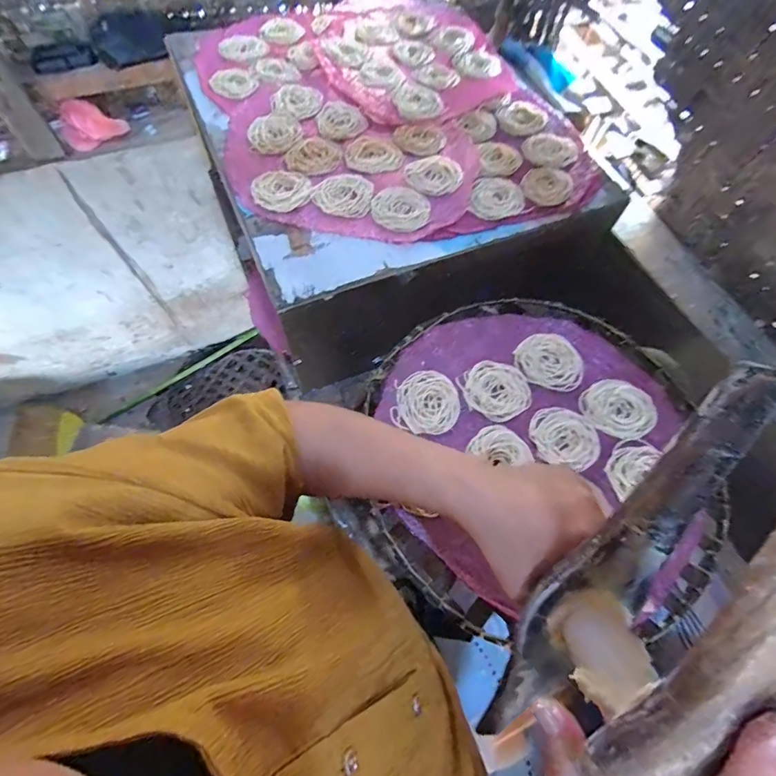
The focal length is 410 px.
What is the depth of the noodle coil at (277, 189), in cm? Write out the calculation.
Opposite edges: (250, 189), (311, 189)
Real size: about 8.1 cm
Apparent size = 311 - 250 = 61 px
Depth = focal length * real size / apparent size = 410 * 8.1 / 61 = 54.4 cm
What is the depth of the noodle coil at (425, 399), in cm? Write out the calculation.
Opposite edges: (390, 410), (460, 410)
Real size: about 7.9 cm
Apparent size = 460 - 390 = 70 px
Depth = focal length * real size / apparent size = 410 * 7.9 / 70 = 46.3 cm
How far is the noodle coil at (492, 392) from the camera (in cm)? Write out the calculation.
Opposite edges: (461, 391), (531, 392)
Real size: about 8.0 cm
Apparent size = sqrt((531 - 461)^2 + (392 - 391)^2) = 70 px
Depth = focal length * real size / apparent size = 410 * 8.0 / 70 = 46.9 cm
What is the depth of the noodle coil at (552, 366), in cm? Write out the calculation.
Opposite edges: (513, 362), (583, 362)
Real size: about 8.4 cm
Apparent size = 583 - 513 = 70 px
Depth = focal length * real size / apparent size = 410 * 8.4 / 70 = 49.2 cm
